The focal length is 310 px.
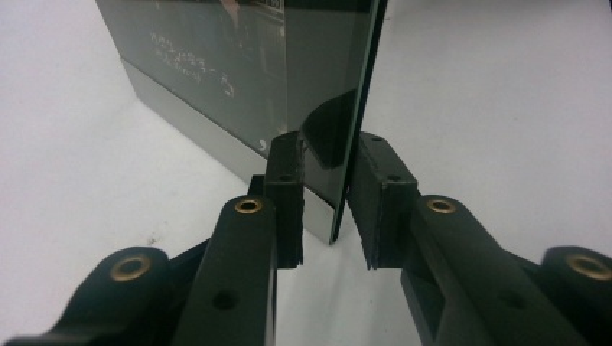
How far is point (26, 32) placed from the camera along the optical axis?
262 mm

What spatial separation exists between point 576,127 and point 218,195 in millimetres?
179

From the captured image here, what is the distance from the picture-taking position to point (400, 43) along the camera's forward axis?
19.7 cm

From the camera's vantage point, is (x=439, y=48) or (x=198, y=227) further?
(x=439, y=48)

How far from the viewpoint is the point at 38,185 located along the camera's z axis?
0.18 m

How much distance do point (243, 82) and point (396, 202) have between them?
0.07m

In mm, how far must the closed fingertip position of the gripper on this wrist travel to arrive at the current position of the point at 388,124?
74

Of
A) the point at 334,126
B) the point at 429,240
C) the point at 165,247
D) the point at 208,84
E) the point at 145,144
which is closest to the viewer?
the point at 429,240

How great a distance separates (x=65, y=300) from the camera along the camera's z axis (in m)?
0.14

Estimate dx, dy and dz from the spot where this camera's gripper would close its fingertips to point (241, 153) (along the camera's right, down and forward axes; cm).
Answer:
(-3.4, -0.4, 3.4)

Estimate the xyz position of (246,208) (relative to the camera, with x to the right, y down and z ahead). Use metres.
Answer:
(-0.014, 0.008, 0.075)

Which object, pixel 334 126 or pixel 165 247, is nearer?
pixel 334 126

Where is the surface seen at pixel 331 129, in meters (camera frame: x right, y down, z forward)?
(0.007, -0.013, 0.091)

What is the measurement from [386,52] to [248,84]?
0.399ft

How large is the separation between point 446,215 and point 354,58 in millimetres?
42

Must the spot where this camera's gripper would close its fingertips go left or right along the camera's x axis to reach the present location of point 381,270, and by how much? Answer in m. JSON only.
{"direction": "right", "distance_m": 0.027}

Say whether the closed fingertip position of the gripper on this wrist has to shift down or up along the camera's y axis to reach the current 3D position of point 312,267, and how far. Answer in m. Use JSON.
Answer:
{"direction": "down", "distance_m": 0.045}

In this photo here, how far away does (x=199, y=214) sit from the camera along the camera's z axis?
0.503 ft

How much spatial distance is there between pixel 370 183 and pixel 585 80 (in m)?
0.16

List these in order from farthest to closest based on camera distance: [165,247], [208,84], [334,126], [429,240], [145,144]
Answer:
[145,144]
[165,247]
[208,84]
[334,126]
[429,240]

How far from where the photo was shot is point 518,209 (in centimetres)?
13.5

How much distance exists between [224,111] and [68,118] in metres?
0.14

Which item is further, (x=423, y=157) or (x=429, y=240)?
(x=423, y=157)

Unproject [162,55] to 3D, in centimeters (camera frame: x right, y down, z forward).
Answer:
(-6.4, -5.2, 13.8)

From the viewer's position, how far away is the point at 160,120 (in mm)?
190

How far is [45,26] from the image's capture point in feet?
0.86

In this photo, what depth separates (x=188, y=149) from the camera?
0.18 meters
